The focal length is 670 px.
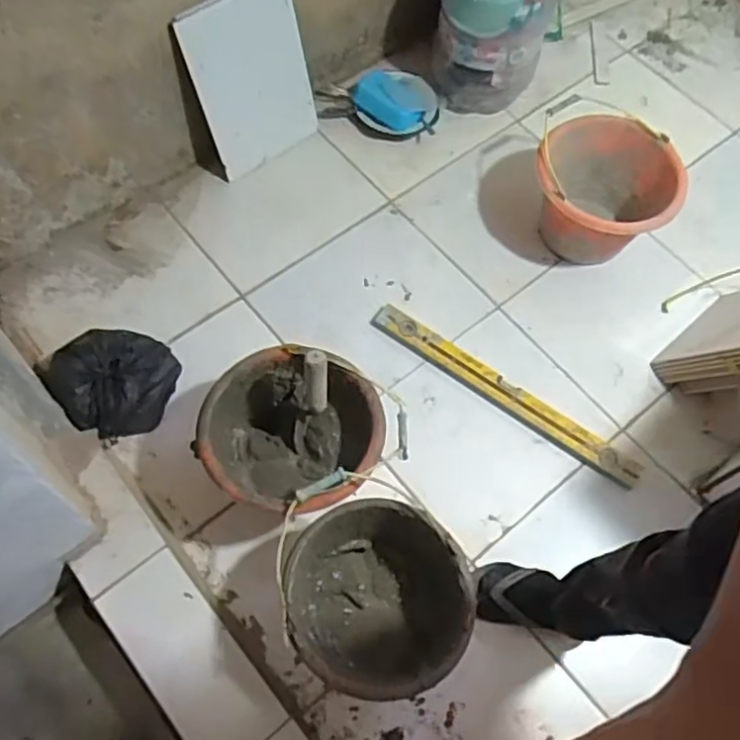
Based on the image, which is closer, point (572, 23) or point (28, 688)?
point (28, 688)

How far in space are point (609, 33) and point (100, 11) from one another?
1366 millimetres

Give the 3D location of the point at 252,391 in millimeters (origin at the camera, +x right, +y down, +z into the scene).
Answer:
(-207, 38, 1183)

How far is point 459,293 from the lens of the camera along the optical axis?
144.7 cm

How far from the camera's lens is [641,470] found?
1.250m

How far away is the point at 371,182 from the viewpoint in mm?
1571

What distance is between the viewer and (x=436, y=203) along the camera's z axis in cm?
153.2

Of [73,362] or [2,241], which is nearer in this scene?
[73,362]

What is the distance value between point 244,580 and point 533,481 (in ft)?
1.841

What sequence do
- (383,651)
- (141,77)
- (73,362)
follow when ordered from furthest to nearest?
(141,77) → (73,362) → (383,651)

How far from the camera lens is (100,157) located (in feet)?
4.479

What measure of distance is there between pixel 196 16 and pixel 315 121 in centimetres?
38.6

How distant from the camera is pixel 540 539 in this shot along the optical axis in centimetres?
119.5

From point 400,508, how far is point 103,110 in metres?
0.940

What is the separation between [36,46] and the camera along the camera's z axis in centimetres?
111.6

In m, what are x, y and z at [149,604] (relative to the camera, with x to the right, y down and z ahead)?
(-0.366, 0.391, 1.096)

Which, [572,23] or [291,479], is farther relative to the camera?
[572,23]

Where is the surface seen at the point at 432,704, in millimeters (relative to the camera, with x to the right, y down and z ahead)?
(103, 550, 1077)

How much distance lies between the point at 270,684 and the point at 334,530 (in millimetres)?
267

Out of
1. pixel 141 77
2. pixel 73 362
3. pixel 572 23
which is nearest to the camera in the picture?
pixel 73 362

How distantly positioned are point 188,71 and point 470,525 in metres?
1.028

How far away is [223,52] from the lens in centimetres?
134.5

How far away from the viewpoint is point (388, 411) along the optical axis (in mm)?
1087
